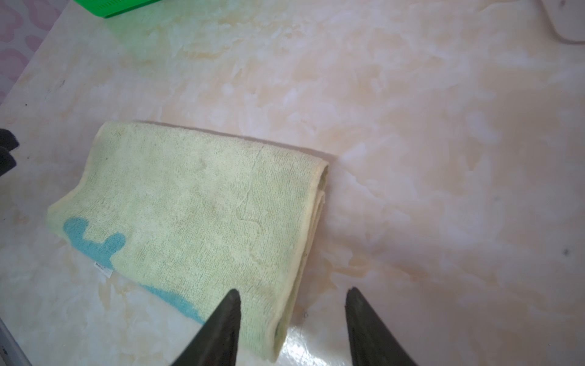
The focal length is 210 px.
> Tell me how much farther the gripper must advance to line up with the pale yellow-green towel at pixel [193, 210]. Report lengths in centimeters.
8.8cm in the pointing direction.
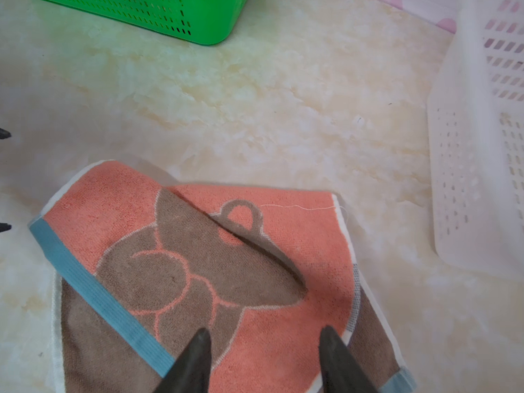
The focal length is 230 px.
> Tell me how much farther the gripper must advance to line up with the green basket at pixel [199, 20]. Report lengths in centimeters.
27.1cm in the pointing direction.
